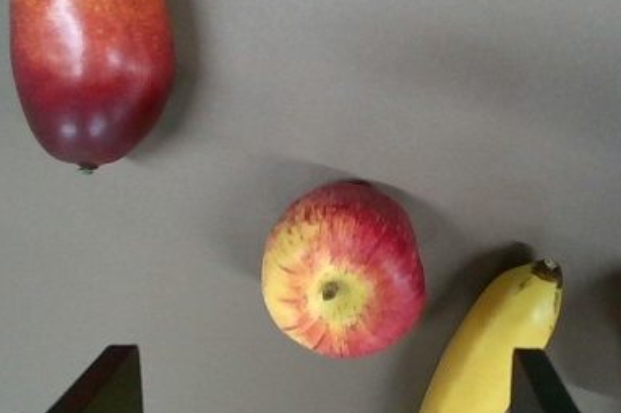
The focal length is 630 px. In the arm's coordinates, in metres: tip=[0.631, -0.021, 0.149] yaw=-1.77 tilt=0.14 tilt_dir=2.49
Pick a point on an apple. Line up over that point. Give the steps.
Apple: pixel (344, 274)
Where the gripper would land: (353, 248)
Offset right in the image ≈ -0.005 m
Offset up in the image ≈ -0.012 m
Image right, in the arm's axes = (cos(yaw), sin(yaw)) = (cos(-1.77), sin(-1.77)) = (-0.198, -0.980)
Image up, in the arm's axes = (-sin(yaw), cos(yaw)) = (0.980, -0.198)
Move = offset right × image right + offset up × image up = -0.005 × (-0.198, -0.980) + (-0.012) × (0.980, -0.198) = (-0.011, 0.007) m
Target = tip + move = (0.631, -0.021) + (-0.011, 0.007) = (0.620, -0.014) m
Distance to move = √((-0.011)² + 0.007²) = 0.013 m
Lined up before moving (within 0.02 m)? 0.013 < 0.02, so yes
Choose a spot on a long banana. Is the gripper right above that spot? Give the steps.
Long banana: pixel (513, 315)
Where the gripper would land: (353, 248)
Offset right in the image ≈ 0.070 m
Offset up in the image ≈ -0.045 m
Image right, in the arm's axes = (cos(yaw), sin(yaw)) = (cos(-1.77), sin(-1.77)) = (-0.198, -0.980)
Image up, in the arm's axes = (-sin(yaw), cos(yaw)) = (0.980, -0.198)
Move = offset right × image right + offset up × image up = 0.070 × (-0.198, -0.980) + (-0.045) × (0.980, -0.198) = (-0.058, -0.060) m
Target = tip + move = (0.631, -0.021) + (-0.058, -0.060) = (0.573, -0.081) m
Distance to move = √((-0.058)² + (-0.060)²) = 0.083 m
Lined up (within 0.02 m)? 0.083 ≥ 0.02, so no
